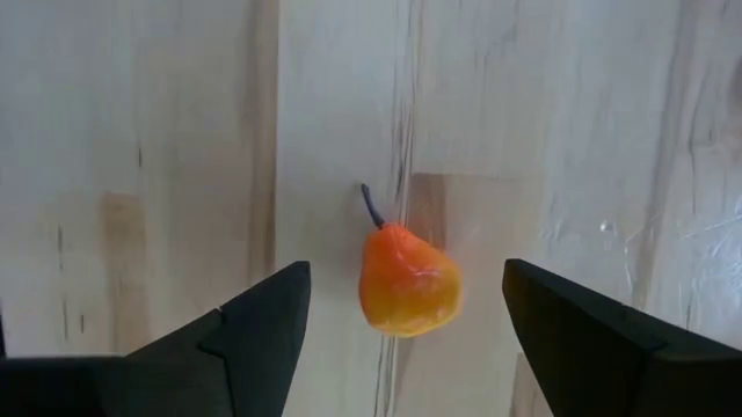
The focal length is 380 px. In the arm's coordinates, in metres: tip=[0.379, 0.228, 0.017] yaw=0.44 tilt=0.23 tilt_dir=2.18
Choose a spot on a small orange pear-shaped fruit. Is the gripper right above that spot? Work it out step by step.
Small orange pear-shaped fruit: pixel (405, 282)
Going straight down, the gripper lands at: (415, 273)
Error right in the picture ≈ -0.003 m
Error up in the picture ≈ -0.001 m
Picture right, in the arm's axes = (cos(yaw), sin(yaw)) = (cos(0.44), sin(0.44)) = (0.905, 0.426)
Picture up, in the arm's axes = (-sin(yaw), cos(yaw)) = (-0.426, 0.905)
Move = error right × picture right + error up × picture up = -0.003 × (0.905, 0.426) + (-0.001) × (-0.426, 0.905) = (-0.002, -0.002) m
New position = tip + move = (0.379, 0.228) + (-0.002, -0.002) = (0.377, 0.226) m
Distance to move = √((-0.002)² + (-0.002)²) = 0.003 m
Lined up (within 0.02 m)? 0.003 < 0.02, so yes
